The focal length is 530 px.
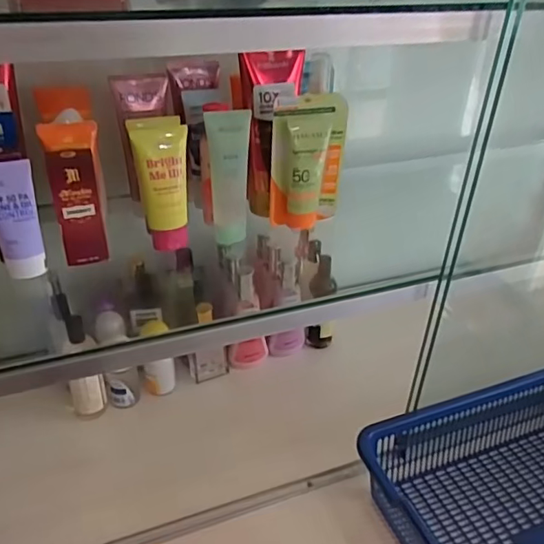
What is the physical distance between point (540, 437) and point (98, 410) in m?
0.552

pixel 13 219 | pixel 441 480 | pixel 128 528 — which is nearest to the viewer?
pixel 13 219

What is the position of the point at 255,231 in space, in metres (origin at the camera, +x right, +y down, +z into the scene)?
(-0.024, -0.058, 0.766)

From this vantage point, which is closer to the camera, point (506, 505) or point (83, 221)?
point (83, 221)

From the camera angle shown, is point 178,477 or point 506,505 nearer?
point 506,505

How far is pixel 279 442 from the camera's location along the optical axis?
81.6 centimetres

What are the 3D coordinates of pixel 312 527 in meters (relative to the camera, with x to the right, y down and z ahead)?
(0.043, 0.274, 0.569)

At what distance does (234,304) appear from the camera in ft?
2.377

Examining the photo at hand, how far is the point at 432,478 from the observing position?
0.605m

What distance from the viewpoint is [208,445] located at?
2.550ft

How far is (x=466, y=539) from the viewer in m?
0.547

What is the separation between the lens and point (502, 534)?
55.3 centimetres

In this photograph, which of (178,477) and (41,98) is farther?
(178,477)

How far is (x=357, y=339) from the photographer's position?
0.799 meters

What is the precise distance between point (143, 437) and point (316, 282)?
319mm

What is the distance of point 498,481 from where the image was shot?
0.604m

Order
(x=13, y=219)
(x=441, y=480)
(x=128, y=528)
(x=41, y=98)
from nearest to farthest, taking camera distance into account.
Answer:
1. (x=13, y=219)
2. (x=41, y=98)
3. (x=441, y=480)
4. (x=128, y=528)

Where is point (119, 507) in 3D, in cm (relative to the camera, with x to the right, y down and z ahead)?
(-20.0, 30.9, 69.6)

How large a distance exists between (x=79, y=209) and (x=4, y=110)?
14.2 centimetres

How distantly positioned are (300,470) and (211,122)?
0.555m

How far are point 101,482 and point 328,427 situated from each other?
0.337 meters

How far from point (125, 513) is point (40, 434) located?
0.528 feet

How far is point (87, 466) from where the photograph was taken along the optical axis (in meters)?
0.674
